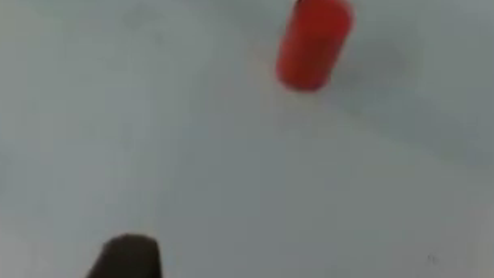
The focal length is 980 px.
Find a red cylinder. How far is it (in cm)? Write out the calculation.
Position in the image: (322, 21)
Edge pixels: (286, 32), (340, 50)
Size in pixels = sqrt((340 - 286)**2 + (50 - 32)**2) = 57 px
True size ~ 2.6 cm
Distance from the camera = focal length * true size / size in pixels = 980 * 2.6 / 57 = 44.7 cm
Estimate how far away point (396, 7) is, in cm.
53.3
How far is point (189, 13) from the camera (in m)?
0.514
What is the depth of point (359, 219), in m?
0.468
